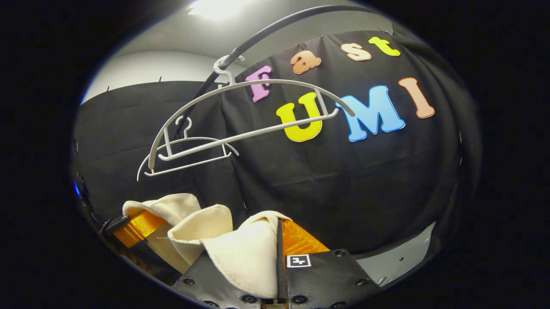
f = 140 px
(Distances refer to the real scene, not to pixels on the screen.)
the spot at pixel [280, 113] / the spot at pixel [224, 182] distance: 66.1 cm.
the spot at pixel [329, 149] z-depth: 70.7 cm.
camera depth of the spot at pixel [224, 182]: 90.9 cm.
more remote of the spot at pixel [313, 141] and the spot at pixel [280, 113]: The spot at pixel [280, 113].
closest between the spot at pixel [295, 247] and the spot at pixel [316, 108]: The spot at pixel [295, 247].
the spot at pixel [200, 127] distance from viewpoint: 93.3 cm.
